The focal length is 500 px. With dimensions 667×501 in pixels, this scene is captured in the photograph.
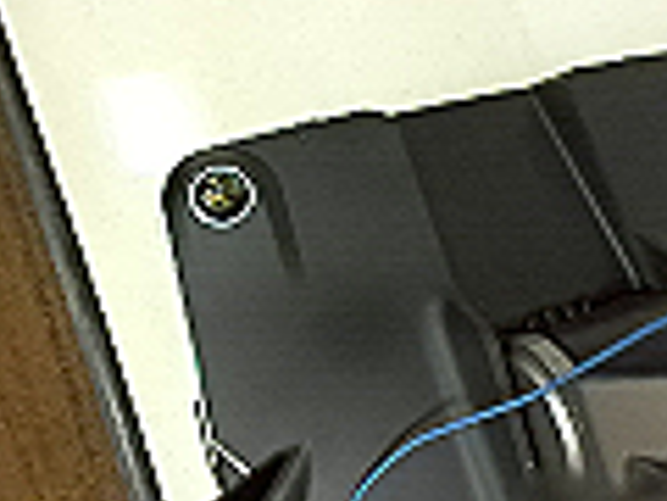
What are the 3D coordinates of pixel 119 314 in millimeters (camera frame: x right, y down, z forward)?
(-280, 85, 699)

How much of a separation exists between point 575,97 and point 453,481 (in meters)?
0.40

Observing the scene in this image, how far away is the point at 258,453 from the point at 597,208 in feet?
1.33

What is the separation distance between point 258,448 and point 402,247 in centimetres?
19.5

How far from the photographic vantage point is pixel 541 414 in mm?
338

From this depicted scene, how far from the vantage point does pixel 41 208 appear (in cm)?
72.8

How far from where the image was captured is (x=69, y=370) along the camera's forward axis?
27.30 inches

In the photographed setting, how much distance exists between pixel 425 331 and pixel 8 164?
2.115ft

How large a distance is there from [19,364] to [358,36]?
0.67 m

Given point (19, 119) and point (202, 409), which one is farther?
point (19, 119)

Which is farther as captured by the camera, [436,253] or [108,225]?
[108,225]

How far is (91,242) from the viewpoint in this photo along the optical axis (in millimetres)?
715

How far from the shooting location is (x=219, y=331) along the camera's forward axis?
1.369 ft

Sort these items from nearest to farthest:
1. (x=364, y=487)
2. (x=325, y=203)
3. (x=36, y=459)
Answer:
1. (x=364, y=487)
2. (x=325, y=203)
3. (x=36, y=459)

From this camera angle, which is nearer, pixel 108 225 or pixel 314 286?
pixel 314 286

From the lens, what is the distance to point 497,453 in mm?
359

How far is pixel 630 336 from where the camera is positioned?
31.9cm

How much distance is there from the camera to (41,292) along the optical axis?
712 mm

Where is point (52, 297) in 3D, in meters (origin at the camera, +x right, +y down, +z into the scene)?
(-0.370, 0.063, 0.711)

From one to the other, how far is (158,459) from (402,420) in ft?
1.36

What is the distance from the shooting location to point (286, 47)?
0.80 metres

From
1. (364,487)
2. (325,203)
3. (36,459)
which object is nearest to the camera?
(364,487)

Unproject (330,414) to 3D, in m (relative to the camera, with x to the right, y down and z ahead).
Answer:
(-0.001, 0.127, 0.391)
